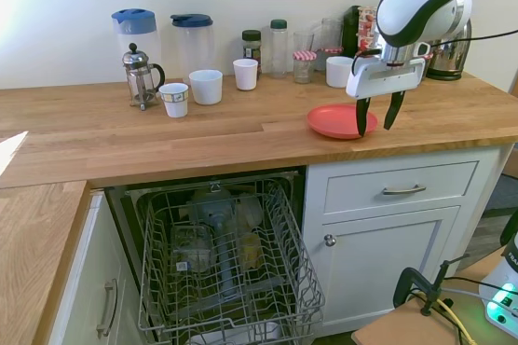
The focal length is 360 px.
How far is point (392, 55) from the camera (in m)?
0.732
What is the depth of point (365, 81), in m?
0.755
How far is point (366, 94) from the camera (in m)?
0.776
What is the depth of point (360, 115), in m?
0.826
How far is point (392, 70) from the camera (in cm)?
77.8
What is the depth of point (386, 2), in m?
0.598
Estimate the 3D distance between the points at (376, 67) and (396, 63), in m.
0.047
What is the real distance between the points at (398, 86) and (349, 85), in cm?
12.7
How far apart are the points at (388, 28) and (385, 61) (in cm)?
15.2
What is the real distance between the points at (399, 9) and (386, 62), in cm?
17.8
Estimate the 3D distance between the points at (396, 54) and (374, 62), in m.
0.045
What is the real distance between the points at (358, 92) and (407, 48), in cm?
12.6
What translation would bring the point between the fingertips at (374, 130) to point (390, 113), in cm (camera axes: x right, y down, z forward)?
3.6, -3.9, -0.8
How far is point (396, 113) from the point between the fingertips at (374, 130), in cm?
6.2
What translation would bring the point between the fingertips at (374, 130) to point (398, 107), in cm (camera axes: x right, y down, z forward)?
5.0, -4.9, -2.0
